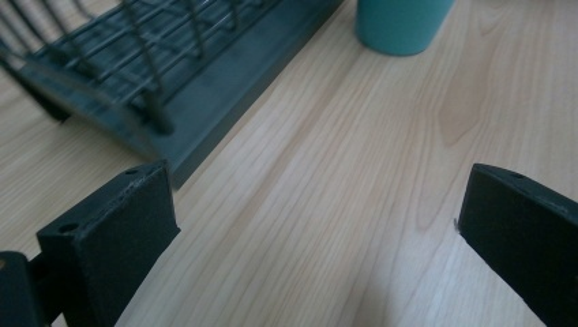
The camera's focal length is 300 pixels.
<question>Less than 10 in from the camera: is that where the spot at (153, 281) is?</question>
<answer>Yep.</answer>
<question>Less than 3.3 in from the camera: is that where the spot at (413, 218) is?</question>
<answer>Nope.</answer>
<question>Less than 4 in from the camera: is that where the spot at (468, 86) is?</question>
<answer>Nope.</answer>
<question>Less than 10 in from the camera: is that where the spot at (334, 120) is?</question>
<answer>Yep.</answer>
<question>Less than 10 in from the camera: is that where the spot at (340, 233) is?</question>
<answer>Yep.</answer>
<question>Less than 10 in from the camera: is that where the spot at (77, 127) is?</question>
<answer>Yep.</answer>
